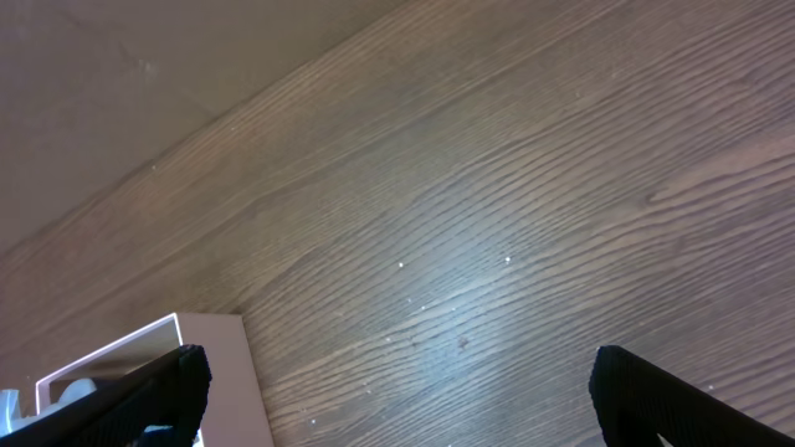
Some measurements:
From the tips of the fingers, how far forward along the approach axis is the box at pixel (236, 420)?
21.0 cm from the fingertips.

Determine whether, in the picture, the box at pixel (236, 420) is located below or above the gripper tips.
The box at pixel (236, 420) appears below the gripper tips in the picture.

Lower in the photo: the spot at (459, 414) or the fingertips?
In the photo, the spot at (459, 414) appears lower than the fingertips.

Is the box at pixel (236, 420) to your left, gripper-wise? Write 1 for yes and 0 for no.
1

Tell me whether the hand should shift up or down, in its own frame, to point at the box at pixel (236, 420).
Shift down.

